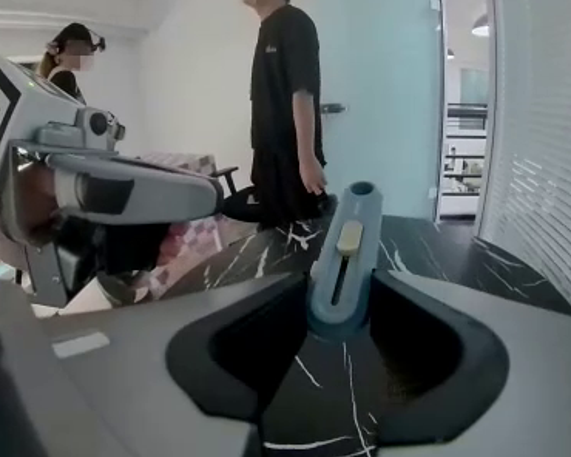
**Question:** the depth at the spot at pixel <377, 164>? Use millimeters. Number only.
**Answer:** 1610

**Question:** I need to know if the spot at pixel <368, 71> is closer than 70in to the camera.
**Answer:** yes

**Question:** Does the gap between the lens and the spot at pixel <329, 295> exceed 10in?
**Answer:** no

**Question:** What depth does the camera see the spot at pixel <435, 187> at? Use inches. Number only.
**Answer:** 59.7

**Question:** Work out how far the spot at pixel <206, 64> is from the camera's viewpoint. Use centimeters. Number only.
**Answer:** 179.8

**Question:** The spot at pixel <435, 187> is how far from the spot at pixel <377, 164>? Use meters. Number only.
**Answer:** 0.499

